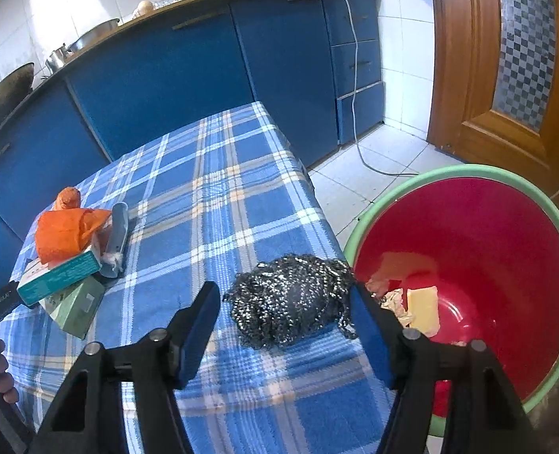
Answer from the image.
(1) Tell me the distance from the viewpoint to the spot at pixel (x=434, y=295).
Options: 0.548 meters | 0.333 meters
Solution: 0.333 meters
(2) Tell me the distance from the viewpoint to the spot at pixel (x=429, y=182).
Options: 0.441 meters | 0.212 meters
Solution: 0.212 meters
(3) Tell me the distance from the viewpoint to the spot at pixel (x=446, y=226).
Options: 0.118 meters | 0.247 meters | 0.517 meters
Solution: 0.247 meters
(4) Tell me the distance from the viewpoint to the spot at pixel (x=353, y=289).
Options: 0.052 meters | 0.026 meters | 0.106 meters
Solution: 0.106 meters
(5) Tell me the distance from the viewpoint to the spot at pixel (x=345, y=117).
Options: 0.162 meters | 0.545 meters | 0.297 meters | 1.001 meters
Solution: 1.001 meters
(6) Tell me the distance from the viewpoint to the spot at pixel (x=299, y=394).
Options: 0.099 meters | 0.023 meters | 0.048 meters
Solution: 0.099 meters
